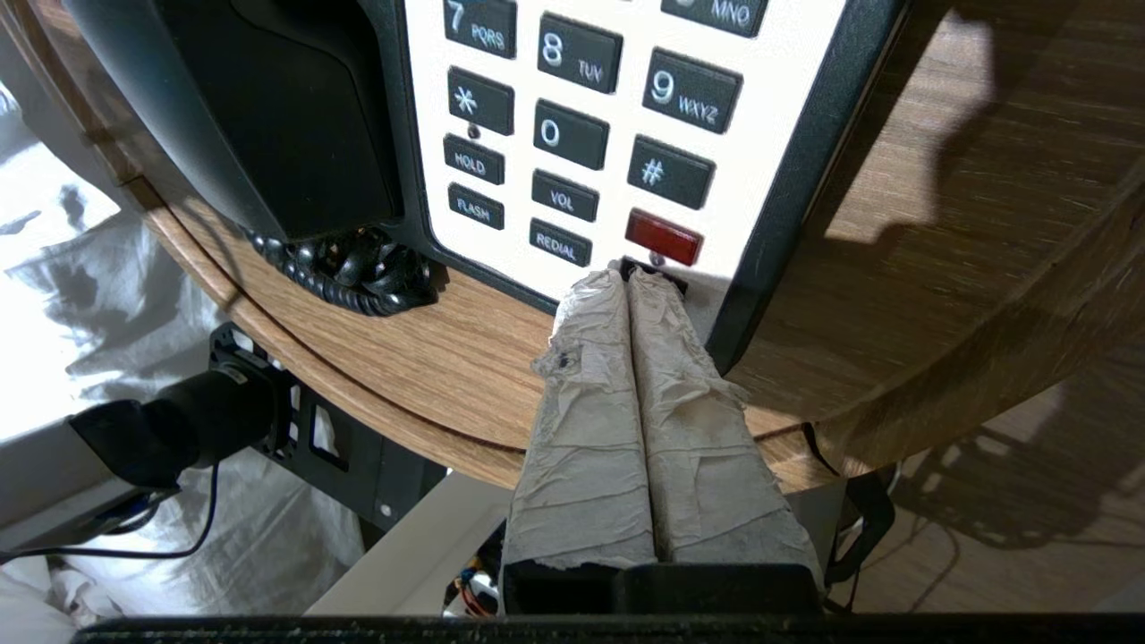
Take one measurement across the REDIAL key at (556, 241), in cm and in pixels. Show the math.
True size ≈ 1.4 cm
Opposite edges: (530, 230), (589, 255)
Size in the image = sqrt((589 - 530)^2 + (255 - 230)^2) = 64 px
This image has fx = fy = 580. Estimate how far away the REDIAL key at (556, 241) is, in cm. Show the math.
Distance = focal length * true size / size in the image = 580 * 1.4 / 64 = 12.7 cm
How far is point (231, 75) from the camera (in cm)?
10.0
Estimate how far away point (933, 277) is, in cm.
12.4
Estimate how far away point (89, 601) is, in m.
1.13
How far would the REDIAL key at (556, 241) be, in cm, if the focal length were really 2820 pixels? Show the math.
Distance = focal length * true size / size in the image = 2820 * 1.4 / 64 = 61.7 cm
